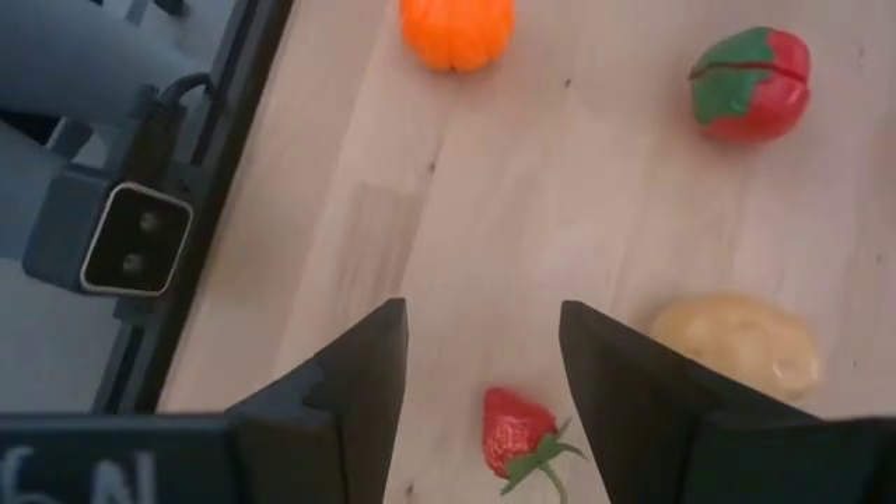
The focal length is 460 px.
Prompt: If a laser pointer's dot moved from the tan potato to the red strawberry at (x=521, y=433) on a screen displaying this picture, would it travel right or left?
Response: left

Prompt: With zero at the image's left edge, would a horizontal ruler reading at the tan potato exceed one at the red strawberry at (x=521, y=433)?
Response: yes

